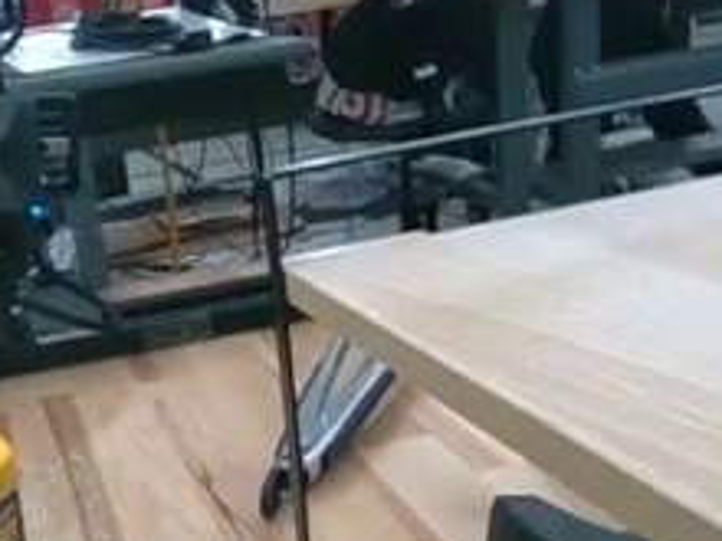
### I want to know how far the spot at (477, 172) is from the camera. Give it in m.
3.362 metres from the camera.

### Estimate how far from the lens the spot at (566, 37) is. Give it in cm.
Estimated at 310.8 centimetres.

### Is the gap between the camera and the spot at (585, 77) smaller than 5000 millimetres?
Yes.

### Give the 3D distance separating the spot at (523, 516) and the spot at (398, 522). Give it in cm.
~40.5 centimetres

